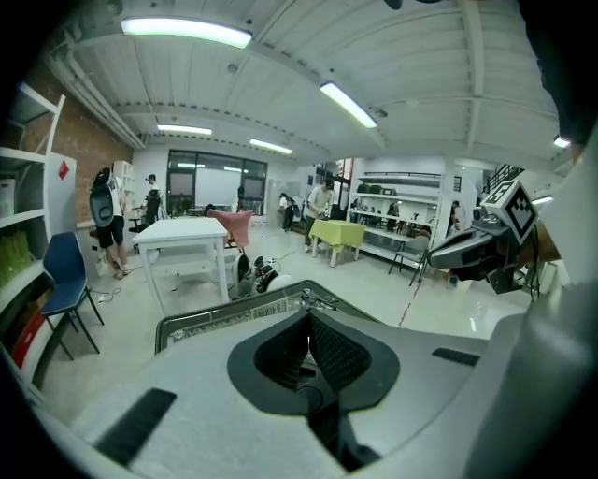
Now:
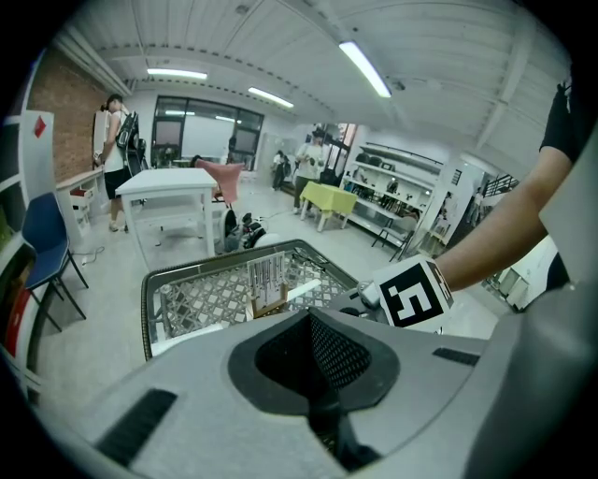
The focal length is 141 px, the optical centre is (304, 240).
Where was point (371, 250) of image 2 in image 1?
[388, 277]
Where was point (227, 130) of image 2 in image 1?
[235, 180]
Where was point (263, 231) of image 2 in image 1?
[274, 273]
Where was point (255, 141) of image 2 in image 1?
[262, 188]
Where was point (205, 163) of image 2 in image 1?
[216, 212]
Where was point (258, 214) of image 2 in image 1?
[270, 256]
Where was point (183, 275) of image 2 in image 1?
[196, 321]
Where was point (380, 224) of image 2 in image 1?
[393, 248]
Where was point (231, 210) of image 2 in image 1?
[243, 255]
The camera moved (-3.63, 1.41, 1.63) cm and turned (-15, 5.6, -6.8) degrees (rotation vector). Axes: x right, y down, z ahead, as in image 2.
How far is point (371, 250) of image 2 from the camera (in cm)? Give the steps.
In image 1: (388, 277)
Lens distortion: too large to triangulate
Estimated depth: about 246.9 cm
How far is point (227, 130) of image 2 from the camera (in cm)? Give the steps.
In image 1: (235, 180)
Lens distortion: too large to triangulate
Estimated depth: about 352.9 cm
